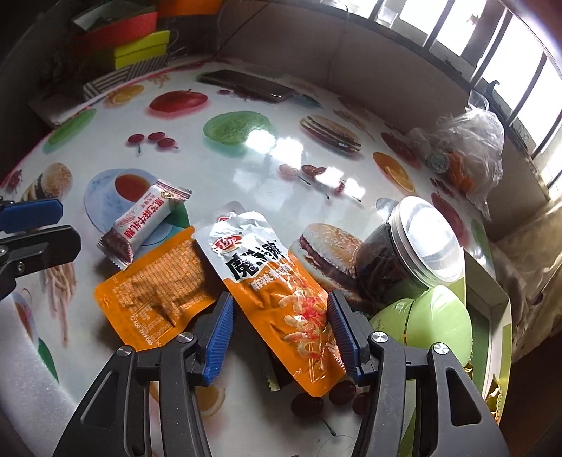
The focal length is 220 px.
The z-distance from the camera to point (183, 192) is 146 millimetres.
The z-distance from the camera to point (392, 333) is 103 millimetres.
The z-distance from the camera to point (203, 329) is 82 millimetres.
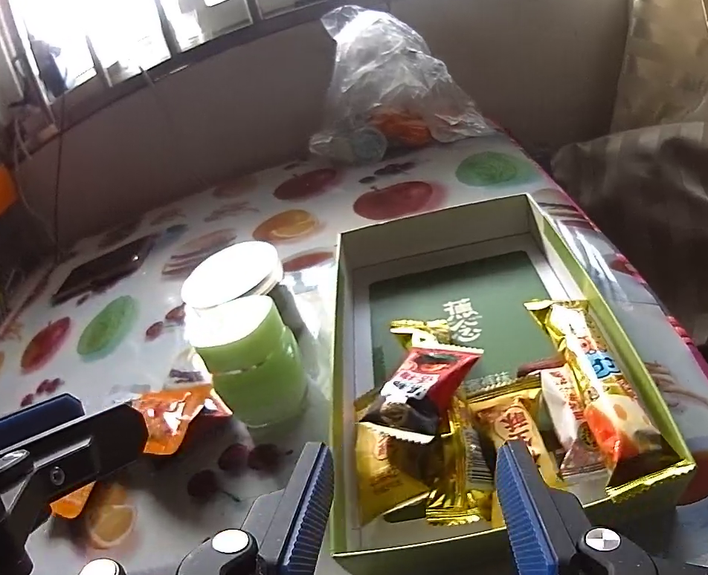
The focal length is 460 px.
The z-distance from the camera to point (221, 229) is 533 millimetres.
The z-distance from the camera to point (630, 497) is 131 millimetres.
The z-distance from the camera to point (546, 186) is 403 millimetres.
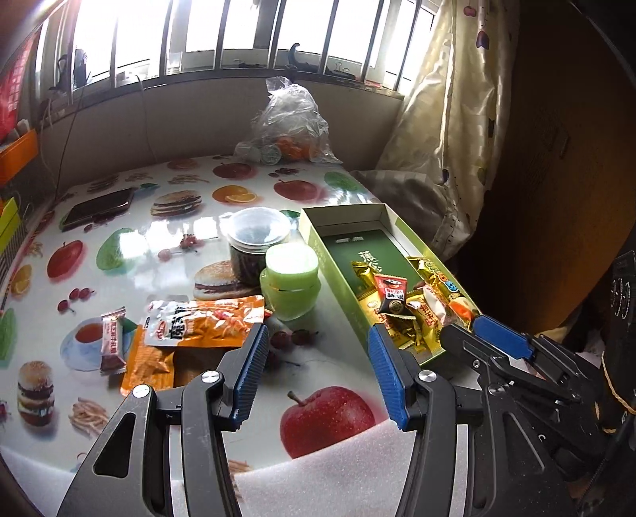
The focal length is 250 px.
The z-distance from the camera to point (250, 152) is 490 millimetres.
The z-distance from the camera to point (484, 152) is 513 millimetres.
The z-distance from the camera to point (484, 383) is 100 millimetres.
